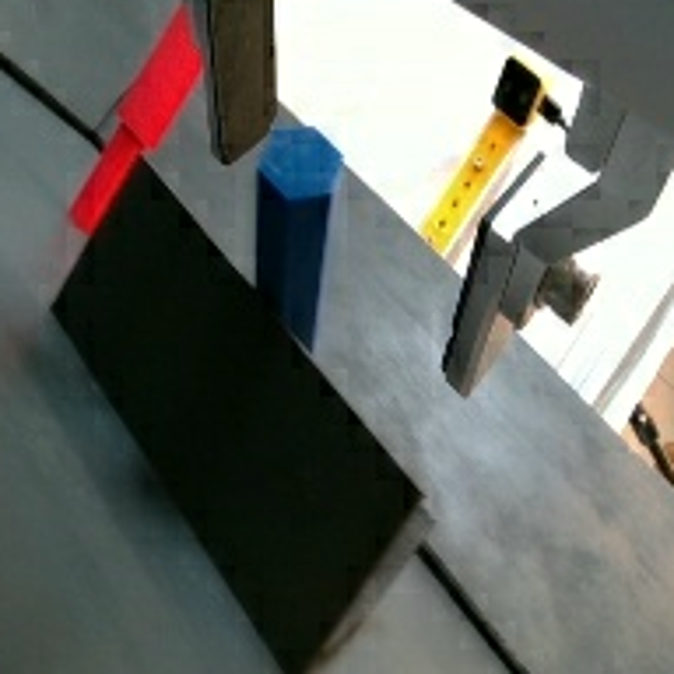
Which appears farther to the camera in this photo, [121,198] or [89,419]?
[121,198]

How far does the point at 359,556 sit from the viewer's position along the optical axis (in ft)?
0.449

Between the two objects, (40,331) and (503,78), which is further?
(503,78)

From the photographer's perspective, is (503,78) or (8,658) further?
(503,78)

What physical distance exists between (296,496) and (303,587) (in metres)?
0.017

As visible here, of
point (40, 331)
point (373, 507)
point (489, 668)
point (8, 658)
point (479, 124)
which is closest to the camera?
point (8, 658)

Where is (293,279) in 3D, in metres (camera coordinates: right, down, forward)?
(-0.012, -0.012, 0.150)

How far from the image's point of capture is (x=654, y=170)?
9.1 centimetres

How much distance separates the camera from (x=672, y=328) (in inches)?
20.58

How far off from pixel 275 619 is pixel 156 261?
0.285ft

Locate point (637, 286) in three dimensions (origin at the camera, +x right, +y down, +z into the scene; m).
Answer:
(0.284, -0.036, 0.533)

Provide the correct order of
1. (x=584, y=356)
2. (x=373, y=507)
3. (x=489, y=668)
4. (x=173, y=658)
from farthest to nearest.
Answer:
(x=584, y=356), (x=489, y=668), (x=373, y=507), (x=173, y=658)

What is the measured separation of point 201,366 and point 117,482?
34mm

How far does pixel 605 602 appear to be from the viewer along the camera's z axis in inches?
14.56

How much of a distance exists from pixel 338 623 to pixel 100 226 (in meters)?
0.118

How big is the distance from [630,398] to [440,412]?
0.725ft

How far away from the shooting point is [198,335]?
0.159m

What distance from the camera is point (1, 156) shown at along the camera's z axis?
249mm

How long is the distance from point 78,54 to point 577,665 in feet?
1.689

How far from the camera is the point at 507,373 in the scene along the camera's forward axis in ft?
1.512

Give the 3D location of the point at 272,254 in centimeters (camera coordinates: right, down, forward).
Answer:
(-1.8, -1.7, 14.8)

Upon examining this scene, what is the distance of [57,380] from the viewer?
0.148 metres

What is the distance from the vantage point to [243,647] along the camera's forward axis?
5.11 inches
